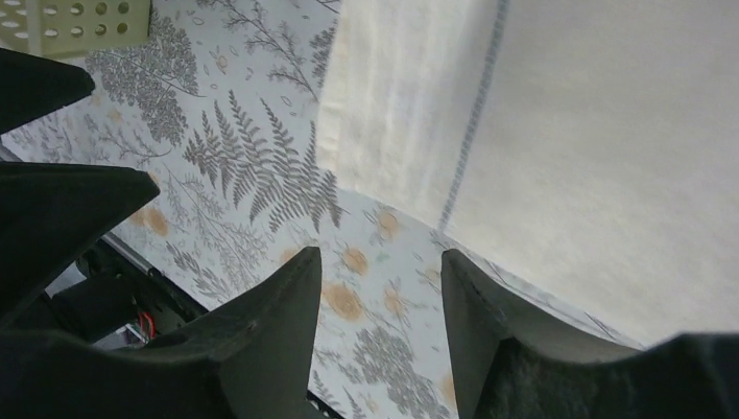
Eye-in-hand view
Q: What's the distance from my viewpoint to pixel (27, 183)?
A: 14.1 cm
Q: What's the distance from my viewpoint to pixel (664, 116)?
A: 18.0 cm
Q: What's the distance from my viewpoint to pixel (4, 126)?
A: 21.0 cm
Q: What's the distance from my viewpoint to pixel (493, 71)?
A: 21.1 cm
